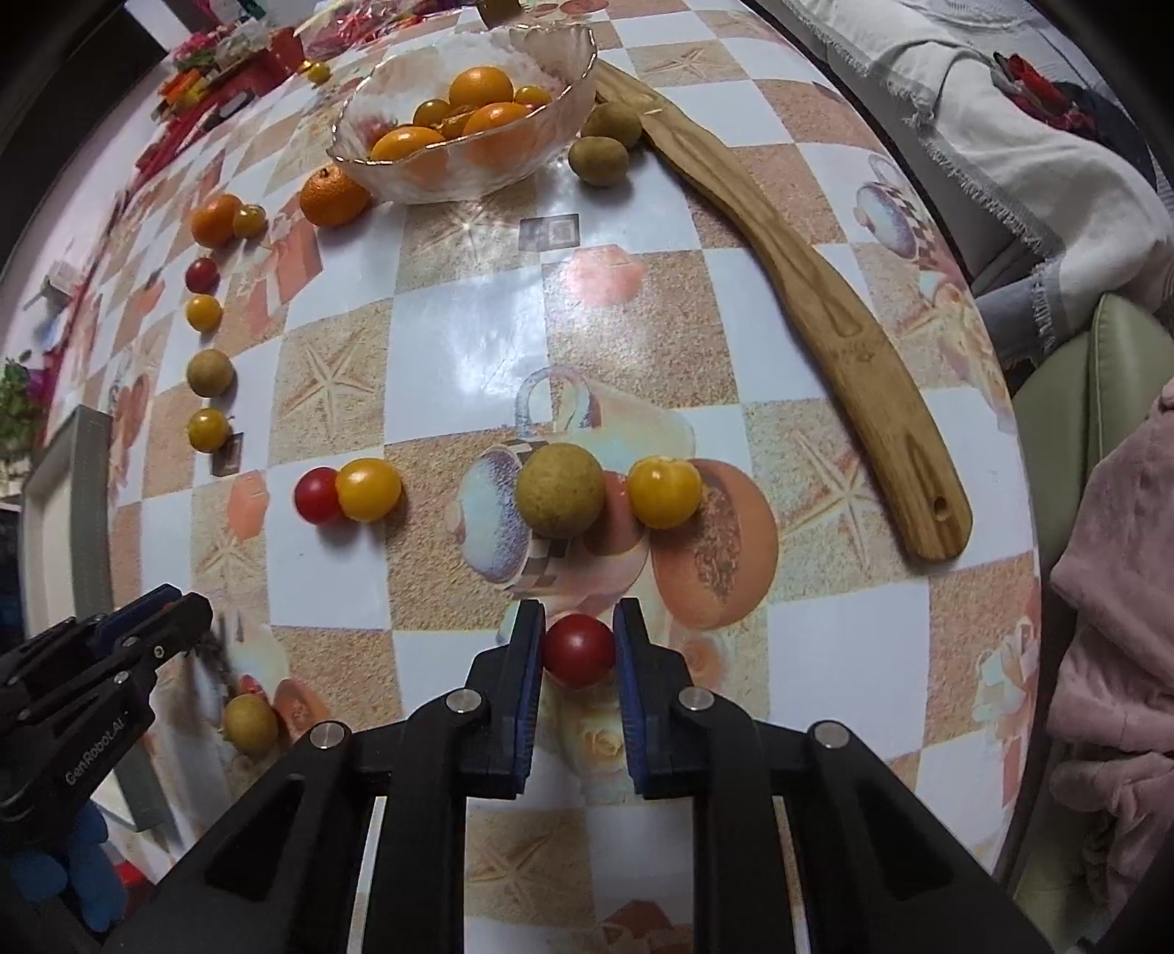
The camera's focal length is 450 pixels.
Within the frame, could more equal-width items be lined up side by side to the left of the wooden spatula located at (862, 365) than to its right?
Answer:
yes
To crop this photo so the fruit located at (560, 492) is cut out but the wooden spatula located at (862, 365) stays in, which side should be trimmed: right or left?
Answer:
left
